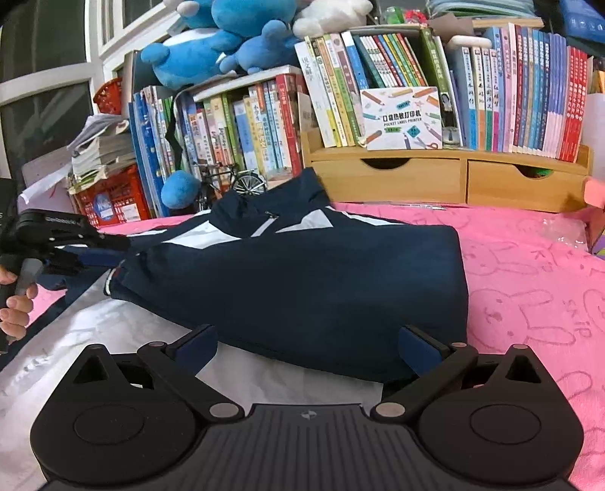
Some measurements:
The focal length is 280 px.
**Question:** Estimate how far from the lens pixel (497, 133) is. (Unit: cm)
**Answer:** 32.0 centimeters

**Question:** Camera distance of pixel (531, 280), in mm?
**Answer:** 208 millimeters

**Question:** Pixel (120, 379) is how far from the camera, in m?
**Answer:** 0.058 meters

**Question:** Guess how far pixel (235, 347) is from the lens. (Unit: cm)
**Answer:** 19.1 centimeters

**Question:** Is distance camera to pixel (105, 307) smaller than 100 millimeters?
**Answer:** nope

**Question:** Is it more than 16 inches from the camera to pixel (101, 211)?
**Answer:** yep

